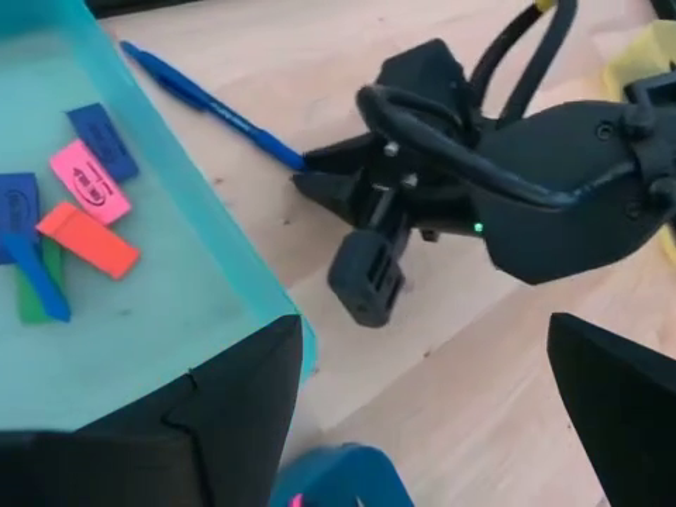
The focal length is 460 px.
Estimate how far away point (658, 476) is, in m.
0.071
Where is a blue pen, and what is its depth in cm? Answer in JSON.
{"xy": [165, 75], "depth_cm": 29.0}
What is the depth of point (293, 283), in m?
0.305
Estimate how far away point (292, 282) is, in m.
0.305
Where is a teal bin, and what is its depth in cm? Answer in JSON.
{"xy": [27, 64], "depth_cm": 26.3}
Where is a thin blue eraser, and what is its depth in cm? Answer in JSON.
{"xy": [19, 245], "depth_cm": 22.8}
